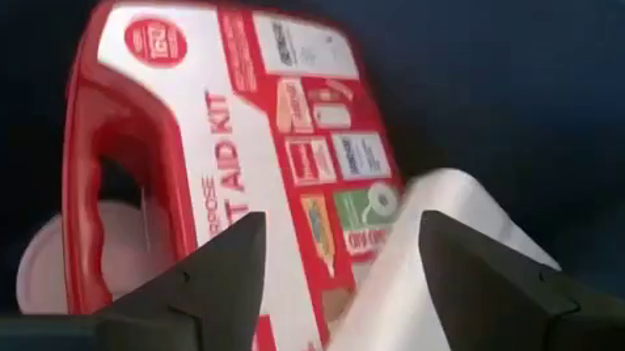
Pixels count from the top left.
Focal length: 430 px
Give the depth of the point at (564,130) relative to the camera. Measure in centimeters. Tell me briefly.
From the lens, the point at (564,130) is about 23cm away.
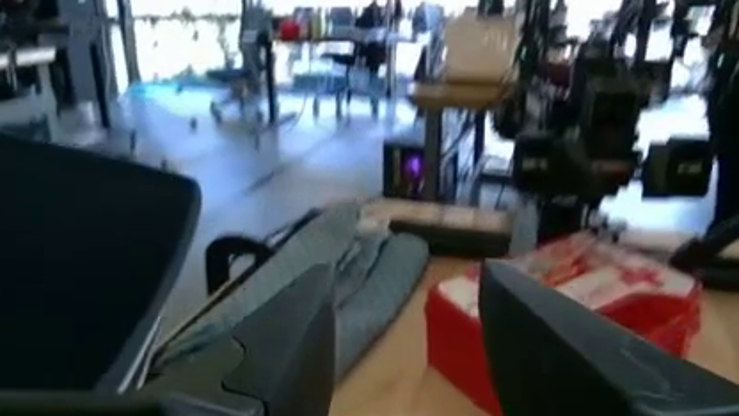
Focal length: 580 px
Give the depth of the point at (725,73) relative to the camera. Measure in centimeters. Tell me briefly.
From the lens, the point at (725,73) is about 184cm away.
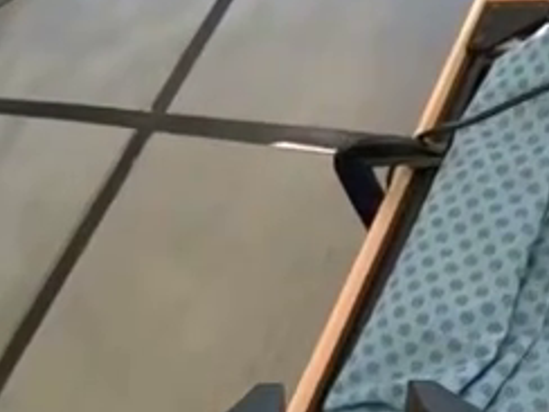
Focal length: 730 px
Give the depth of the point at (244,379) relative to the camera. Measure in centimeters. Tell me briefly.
From the lens, the point at (244,379) is about 164cm away.
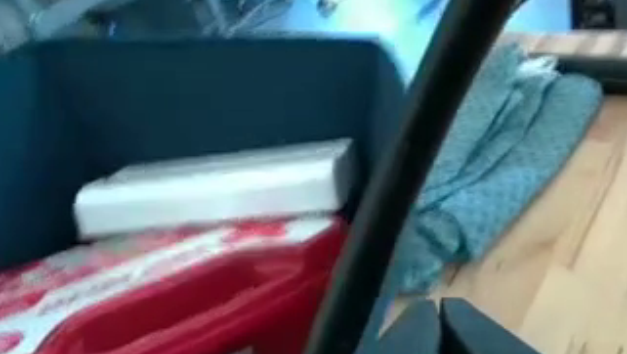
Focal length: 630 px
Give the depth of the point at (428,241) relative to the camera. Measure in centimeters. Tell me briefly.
From the lens, the point at (428,241) is about 58cm away.
